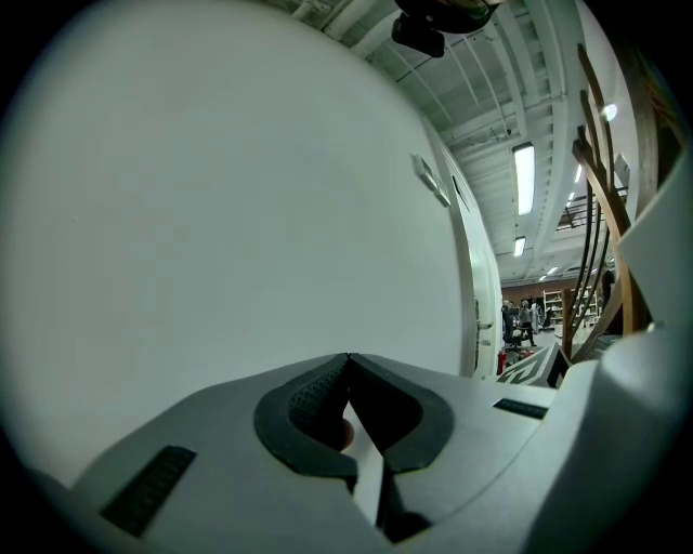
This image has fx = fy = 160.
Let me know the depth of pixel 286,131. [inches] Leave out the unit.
5.9
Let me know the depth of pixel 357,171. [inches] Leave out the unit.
8.6
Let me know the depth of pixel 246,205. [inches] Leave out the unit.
4.7
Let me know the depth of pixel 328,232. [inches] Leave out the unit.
6.7
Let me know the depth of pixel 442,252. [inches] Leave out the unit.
15.4
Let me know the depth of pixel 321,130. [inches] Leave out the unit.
7.2
